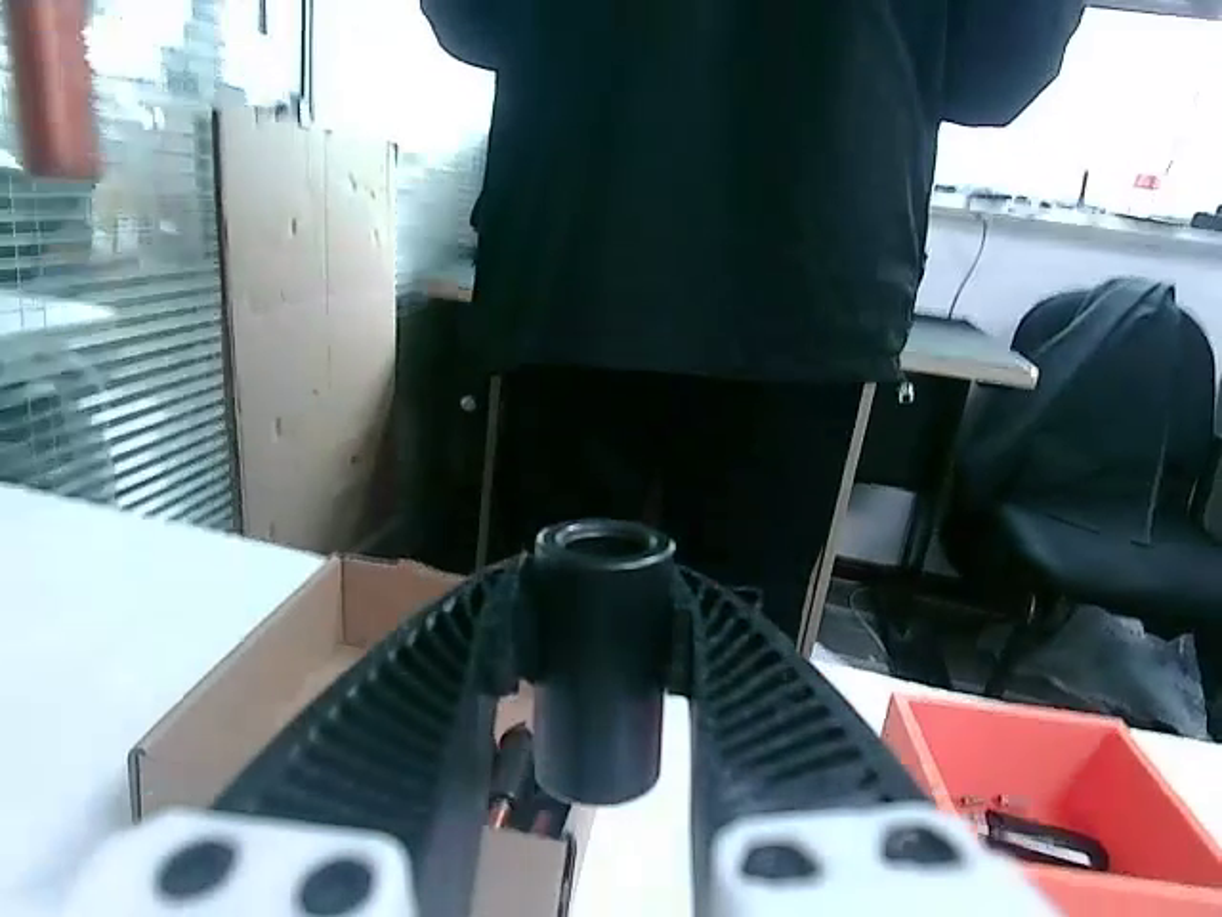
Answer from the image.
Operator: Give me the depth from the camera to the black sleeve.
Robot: About 12.5 cm.
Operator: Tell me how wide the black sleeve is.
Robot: About 2.0 cm.
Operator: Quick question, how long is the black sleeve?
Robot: About 4.3 cm.
